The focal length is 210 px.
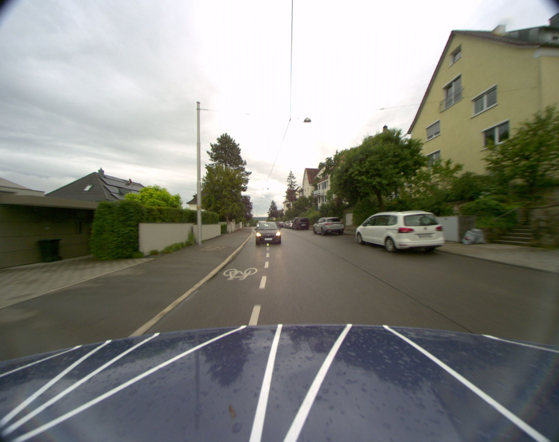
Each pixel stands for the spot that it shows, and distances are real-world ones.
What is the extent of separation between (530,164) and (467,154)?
7457mm

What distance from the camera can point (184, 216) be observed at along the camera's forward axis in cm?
1348

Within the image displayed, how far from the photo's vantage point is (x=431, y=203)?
41.3 feet

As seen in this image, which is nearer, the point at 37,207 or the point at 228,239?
the point at 37,207

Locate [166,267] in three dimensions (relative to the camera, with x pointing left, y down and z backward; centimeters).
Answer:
(385, 159, -702)

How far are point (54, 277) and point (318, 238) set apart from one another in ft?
44.3

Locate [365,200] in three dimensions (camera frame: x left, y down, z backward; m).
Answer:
(-10.39, -2.52, -24.74)

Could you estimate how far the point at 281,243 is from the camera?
45.2ft

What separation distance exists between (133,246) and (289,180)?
2208 inches

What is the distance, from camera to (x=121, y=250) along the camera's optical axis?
7940mm

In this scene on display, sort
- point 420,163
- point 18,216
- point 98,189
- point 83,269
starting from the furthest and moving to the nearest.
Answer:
point 98,189 > point 420,163 > point 18,216 > point 83,269

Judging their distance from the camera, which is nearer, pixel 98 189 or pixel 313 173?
pixel 98 189

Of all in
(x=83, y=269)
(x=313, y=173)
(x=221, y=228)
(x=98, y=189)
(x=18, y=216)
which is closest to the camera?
(x=83, y=269)

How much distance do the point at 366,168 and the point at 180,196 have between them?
49.5 ft

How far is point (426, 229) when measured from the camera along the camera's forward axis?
301 inches

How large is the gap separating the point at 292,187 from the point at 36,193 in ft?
165

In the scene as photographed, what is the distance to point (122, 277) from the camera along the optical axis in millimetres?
5780

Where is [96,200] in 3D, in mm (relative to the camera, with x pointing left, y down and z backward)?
(23649, -2627, -26593)

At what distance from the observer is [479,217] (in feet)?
33.2

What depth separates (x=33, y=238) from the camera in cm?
796

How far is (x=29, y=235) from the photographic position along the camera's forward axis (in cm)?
785

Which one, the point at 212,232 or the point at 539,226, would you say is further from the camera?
the point at 212,232

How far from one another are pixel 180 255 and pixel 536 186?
18011 mm
